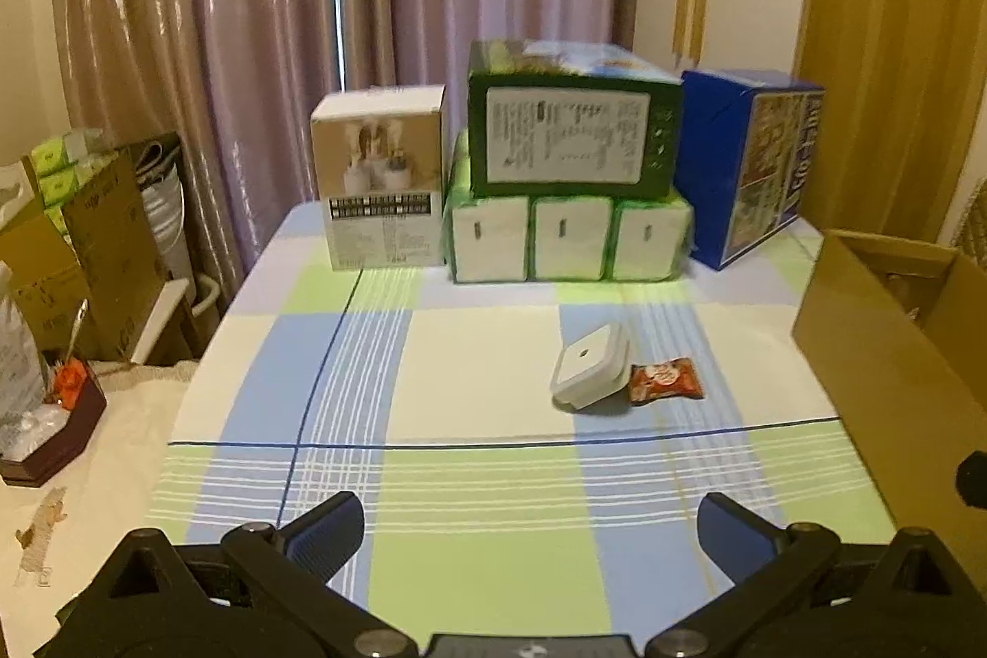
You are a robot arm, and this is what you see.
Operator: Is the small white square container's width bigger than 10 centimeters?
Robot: No
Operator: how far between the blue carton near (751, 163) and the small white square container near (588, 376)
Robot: 33.9 centimeters
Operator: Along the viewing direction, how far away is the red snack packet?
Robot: 42.0 centimeters
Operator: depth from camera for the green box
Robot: 44.1 centimeters
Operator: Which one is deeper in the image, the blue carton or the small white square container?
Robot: The blue carton
